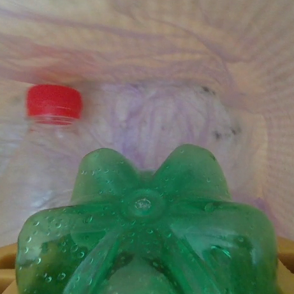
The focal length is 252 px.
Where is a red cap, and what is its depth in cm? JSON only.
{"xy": [54, 104], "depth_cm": 13.9}
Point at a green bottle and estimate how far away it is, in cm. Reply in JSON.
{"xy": [143, 238], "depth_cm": 5.7}
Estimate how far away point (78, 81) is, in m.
0.157
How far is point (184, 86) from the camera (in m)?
0.176
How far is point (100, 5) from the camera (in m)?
0.075
